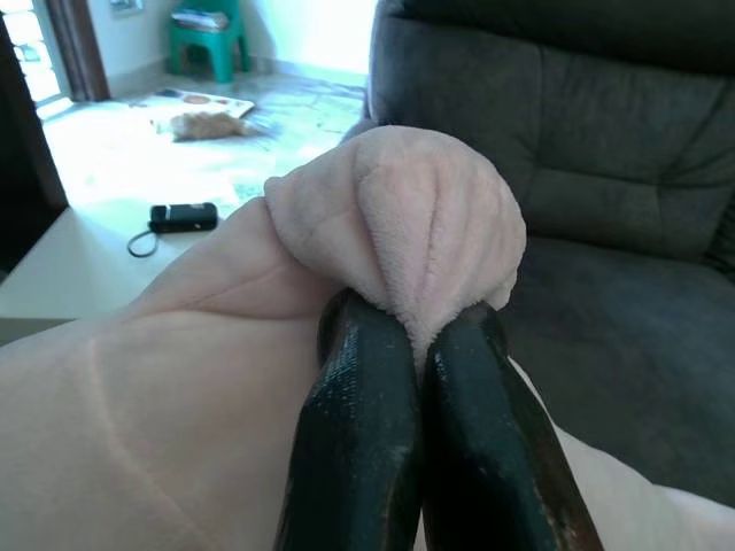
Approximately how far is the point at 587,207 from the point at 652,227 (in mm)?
133

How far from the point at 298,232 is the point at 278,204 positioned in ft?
0.04

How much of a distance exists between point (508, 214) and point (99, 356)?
94 mm

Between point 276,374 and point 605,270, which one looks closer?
point 276,374

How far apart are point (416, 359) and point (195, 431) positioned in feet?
0.18

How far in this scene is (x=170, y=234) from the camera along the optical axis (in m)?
0.90

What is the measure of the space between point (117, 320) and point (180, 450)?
0.04 m

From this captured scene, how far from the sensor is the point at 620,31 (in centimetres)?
78.3

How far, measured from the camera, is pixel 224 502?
91 mm

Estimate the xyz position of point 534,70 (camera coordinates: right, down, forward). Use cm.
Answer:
(28.1, -35.2, 80.7)

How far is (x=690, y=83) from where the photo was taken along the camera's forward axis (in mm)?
816

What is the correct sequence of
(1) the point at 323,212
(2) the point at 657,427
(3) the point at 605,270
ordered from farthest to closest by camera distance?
(3) the point at 605,270, (2) the point at 657,427, (1) the point at 323,212

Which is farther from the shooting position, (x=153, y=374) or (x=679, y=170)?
(x=679, y=170)

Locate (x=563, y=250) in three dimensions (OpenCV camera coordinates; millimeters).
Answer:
(342, -40, 837)

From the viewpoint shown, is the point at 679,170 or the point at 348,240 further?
the point at 679,170

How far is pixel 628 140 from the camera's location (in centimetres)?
82.0

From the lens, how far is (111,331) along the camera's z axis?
4.26 inches

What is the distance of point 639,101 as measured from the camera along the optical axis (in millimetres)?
813

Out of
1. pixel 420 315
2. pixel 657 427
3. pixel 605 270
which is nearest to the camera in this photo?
pixel 420 315

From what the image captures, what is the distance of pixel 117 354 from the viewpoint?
103 mm

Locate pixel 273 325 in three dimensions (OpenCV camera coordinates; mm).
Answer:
(-24, 13, 112)

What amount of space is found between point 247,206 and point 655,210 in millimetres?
920

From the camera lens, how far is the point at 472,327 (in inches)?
2.88
